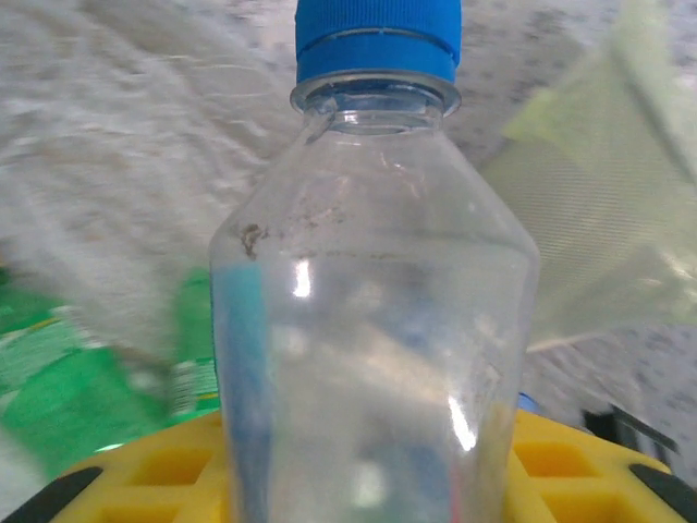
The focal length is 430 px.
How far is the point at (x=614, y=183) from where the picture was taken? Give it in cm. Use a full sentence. The camera is separated from the point at (x=614, y=183) by 31.3 cm.
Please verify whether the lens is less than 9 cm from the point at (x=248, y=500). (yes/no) yes
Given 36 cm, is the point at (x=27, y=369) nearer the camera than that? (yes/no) yes
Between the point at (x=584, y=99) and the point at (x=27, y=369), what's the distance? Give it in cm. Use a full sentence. The Euclidean distance from the point at (x=584, y=99) to the point at (x=27, y=369) measures 41.4 cm.
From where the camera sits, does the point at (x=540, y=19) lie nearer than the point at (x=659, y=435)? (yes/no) yes
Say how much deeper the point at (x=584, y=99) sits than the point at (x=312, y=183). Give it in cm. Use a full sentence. The camera's distance to the point at (x=584, y=99) is greater than its distance to the point at (x=312, y=183) by 27.4 cm.
